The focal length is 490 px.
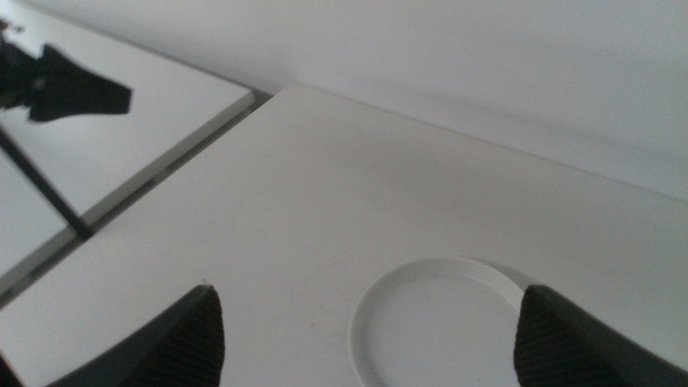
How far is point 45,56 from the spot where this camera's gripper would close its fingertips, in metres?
0.326

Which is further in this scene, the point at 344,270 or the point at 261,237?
the point at 261,237

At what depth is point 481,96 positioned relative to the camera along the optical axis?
2.145 feet

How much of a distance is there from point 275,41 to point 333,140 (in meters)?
0.253

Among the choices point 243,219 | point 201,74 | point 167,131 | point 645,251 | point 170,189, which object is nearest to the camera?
point 645,251

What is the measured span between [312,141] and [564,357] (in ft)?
2.258

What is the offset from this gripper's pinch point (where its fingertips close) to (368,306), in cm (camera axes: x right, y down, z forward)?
(2.0, 9.6, 42.3)

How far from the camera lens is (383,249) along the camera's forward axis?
1.953ft

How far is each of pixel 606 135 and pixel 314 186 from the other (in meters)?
0.374

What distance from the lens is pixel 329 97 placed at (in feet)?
2.774

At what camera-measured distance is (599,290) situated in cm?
50.7

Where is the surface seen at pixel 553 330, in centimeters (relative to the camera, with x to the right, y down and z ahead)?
(4.3, 2.8, 10.0)

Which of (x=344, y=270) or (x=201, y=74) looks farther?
(x=201, y=74)

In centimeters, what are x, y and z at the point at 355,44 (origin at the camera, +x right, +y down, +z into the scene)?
(1.7, -22.9, 75.3)

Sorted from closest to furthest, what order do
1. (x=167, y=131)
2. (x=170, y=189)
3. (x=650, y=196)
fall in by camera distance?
(x=650, y=196)
(x=170, y=189)
(x=167, y=131)

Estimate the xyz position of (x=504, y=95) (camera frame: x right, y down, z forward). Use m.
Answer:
(0.206, -0.125, 0.627)

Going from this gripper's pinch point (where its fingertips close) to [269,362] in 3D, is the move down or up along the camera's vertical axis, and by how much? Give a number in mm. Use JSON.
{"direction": "down", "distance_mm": 149}

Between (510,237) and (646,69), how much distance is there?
22.3 centimetres

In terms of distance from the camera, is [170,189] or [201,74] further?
[201,74]

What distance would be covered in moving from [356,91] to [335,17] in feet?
0.431

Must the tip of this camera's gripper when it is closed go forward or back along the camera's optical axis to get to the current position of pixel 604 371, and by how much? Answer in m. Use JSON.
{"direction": "back", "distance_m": 0.036}

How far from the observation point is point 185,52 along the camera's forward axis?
1.128 m

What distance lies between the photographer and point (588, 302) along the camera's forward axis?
1.639ft

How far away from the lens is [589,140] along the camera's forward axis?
0.588 meters

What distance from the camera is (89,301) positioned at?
62.5cm

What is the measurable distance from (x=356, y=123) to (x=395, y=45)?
0.139 m

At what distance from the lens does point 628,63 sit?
1.637ft
